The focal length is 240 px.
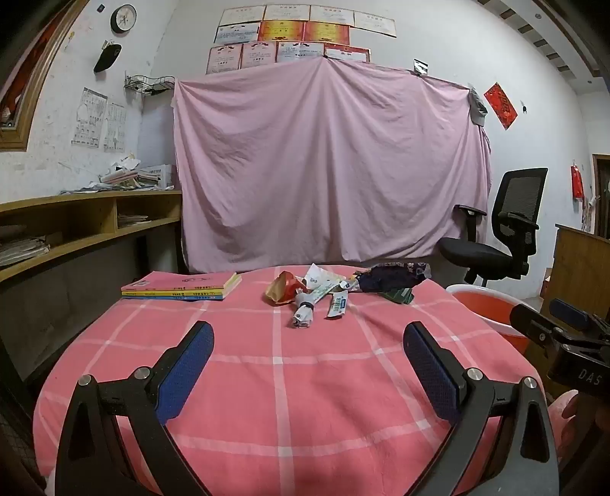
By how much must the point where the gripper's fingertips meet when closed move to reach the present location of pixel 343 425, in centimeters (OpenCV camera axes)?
(2.9, 9.1, 1.2)

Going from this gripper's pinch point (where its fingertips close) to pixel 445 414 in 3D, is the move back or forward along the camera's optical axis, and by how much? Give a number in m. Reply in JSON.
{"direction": "back", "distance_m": 0.072}

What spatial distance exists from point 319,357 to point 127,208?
3.641ft

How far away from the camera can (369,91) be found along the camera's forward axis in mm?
1023

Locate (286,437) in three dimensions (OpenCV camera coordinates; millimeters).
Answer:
(-14, 129, 133)

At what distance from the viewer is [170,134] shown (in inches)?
39.86

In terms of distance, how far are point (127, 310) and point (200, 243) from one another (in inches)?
35.10

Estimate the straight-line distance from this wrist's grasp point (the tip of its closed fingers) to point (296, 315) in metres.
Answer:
0.155

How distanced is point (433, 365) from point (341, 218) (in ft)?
3.569

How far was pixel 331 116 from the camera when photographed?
1.042 meters

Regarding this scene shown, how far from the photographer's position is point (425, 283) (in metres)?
0.409

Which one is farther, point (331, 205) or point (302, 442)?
point (331, 205)

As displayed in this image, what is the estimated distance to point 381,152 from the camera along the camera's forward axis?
110.5 cm

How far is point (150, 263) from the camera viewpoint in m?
1.191

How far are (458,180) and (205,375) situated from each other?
1517 millimetres

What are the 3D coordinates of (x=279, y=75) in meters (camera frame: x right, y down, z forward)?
(-0.142, -0.978, 0.974)

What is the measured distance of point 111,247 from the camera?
2.972 ft

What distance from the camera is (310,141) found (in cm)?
107.8

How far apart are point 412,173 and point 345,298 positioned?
1.087m

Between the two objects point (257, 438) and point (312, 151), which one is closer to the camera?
point (257, 438)

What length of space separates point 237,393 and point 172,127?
1366mm

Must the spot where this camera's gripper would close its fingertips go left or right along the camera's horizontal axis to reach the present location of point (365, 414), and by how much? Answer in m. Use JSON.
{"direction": "right", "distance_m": 0.047}

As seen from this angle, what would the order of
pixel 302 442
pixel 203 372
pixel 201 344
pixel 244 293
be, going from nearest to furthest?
1. pixel 201 344
2. pixel 302 442
3. pixel 203 372
4. pixel 244 293

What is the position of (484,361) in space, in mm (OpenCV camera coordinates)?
(203, 117, 190)

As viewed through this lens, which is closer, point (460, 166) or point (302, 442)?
point (302, 442)

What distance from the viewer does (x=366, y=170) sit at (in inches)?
43.96

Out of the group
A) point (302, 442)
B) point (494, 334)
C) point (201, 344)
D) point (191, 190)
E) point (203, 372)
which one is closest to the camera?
point (201, 344)
